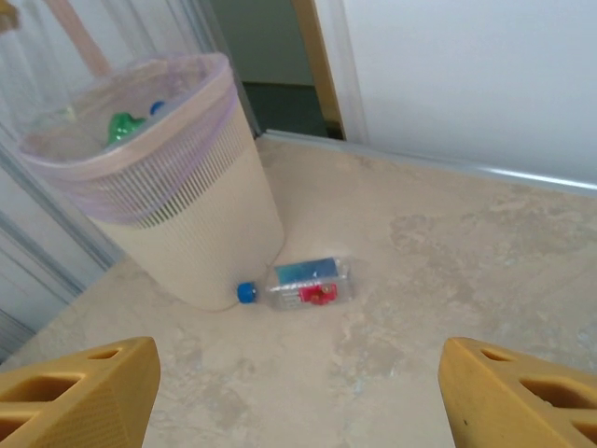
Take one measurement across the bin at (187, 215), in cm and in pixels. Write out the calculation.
Real size ~ 36.2 cm
Opposite edges: (113, 72), (187, 301)
Size in the image = sqrt((187 - 113)**2 + (301 - 72)**2) = 241 px
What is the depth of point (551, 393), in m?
0.071
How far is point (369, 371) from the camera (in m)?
0.434
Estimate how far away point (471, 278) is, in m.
0.481
